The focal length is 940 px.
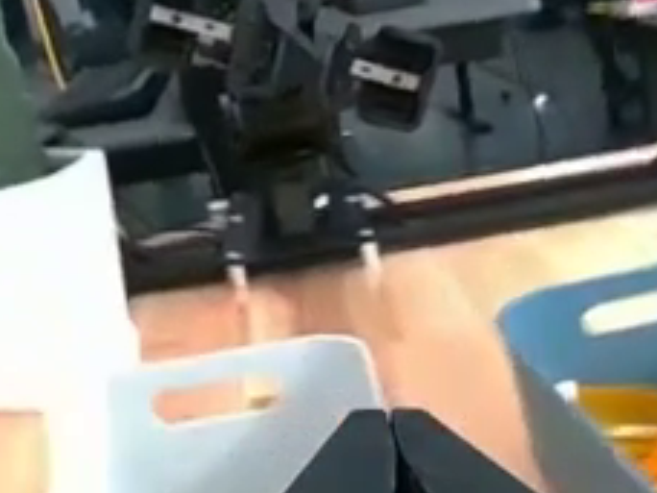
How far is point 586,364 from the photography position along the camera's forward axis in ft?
1.418

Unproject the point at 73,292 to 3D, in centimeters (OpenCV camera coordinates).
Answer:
(-15.4, 2.8, 56.5)

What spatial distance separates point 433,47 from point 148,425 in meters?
0.315

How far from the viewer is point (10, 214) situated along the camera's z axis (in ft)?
1.743

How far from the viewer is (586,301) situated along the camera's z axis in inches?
17.00

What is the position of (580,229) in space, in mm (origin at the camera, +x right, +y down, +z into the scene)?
(198, -13, 743)

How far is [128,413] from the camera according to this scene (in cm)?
41.4

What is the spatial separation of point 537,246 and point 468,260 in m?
0.055

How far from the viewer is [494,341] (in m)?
0.570

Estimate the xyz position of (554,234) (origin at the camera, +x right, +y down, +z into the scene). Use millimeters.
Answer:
(176, -8, 737)

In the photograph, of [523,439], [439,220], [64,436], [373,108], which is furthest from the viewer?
[439,220]

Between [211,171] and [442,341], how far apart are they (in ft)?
1.954

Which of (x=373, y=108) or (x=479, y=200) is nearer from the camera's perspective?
(x=373, y=108)

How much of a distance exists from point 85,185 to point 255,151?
0.670 ft

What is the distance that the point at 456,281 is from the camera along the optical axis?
26.52 inches

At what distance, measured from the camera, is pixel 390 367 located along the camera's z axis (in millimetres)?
560

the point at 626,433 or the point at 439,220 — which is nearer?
the point at 626,433

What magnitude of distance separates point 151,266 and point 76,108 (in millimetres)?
507

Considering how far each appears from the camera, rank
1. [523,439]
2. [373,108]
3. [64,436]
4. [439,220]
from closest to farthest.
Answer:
[64,436], [523,439], [373,108], [439,220]

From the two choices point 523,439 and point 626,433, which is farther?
point 523,439

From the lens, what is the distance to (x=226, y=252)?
74.7 cm

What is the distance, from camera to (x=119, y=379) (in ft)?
1.348

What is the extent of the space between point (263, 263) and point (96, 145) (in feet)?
1.425
